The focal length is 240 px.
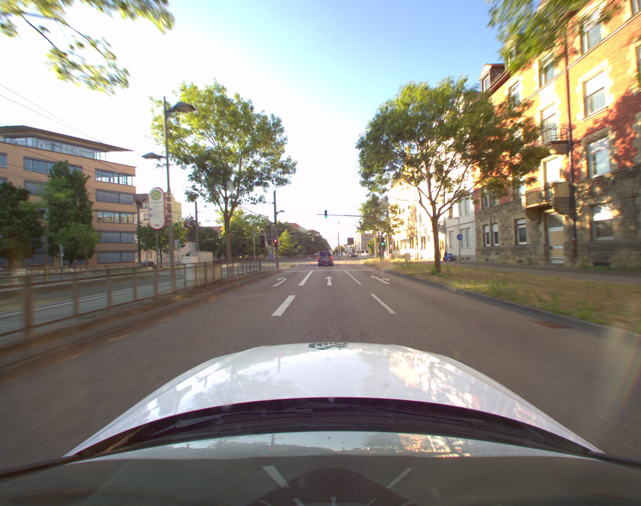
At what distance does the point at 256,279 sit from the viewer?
47.1 ft

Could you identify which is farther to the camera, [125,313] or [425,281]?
[425,281]

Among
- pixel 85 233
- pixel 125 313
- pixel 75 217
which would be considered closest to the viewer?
pixel 125 313

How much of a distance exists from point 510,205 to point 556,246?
4.87 metres

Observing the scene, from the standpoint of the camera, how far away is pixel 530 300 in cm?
640

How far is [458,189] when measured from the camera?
12604mm

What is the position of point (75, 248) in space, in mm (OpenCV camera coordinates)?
(-33717, -446, 32395)

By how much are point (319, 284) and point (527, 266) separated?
15.0m

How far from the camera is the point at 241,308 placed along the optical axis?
7070 mm

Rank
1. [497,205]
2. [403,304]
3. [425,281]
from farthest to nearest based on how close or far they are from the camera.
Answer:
[497,205] > [425,281] > [403,304]

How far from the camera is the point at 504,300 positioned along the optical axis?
6.66 metres

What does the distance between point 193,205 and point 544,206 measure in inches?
859

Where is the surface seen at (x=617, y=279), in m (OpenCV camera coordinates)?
(11.96, 1.12, 9.81)

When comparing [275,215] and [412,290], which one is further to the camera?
[275,215]

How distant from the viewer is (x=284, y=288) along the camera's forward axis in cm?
1109

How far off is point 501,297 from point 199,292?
9.90 meters

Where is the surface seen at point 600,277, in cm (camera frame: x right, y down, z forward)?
(1209, 112, 1051)

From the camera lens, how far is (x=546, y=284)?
903 cm

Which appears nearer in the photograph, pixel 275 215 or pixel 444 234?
pixel 275 215

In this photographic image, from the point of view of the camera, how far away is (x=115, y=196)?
140 ft

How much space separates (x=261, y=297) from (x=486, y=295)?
753 cm

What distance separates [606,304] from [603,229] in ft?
47.2

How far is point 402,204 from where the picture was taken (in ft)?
151
